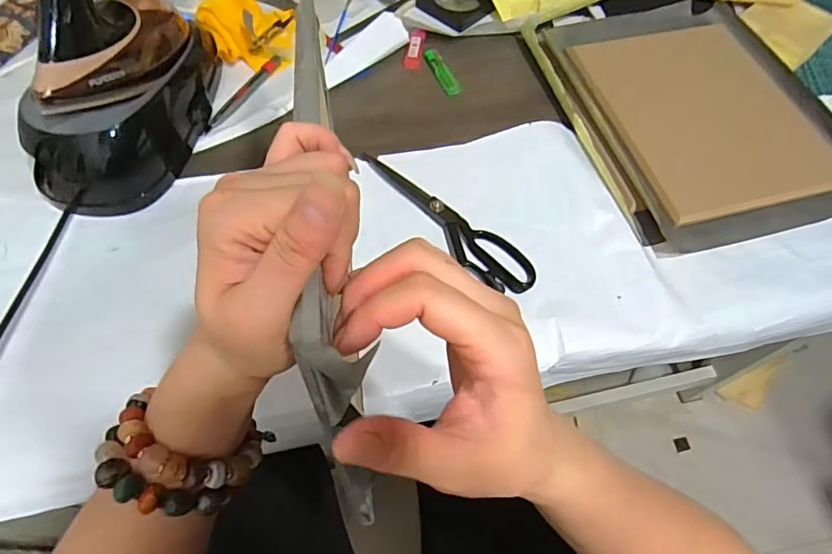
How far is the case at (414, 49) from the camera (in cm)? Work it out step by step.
Endpoints: (419, 29), (410, 70)
Physical size: about 5.8 cm
Size in pixels = sqrt((419 - 410)^2 + (70 - 29)^2) = 42 px
Focal length: about 520 px
Depth = focal length * physical size / size in pixels = 520 * 5.8 / 42 = 71.8 cm
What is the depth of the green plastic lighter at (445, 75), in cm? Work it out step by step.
Endpoints: (428, 48), (456, 96)
Physical size: about 7.6 cm
Size in pixels = sqrt((456 - 428)^2 + (96 - 48)^2) = 56 px
Depth = focal length * physical size / size in pixels = 520 * 7.6 / 56 = 70.6 cm
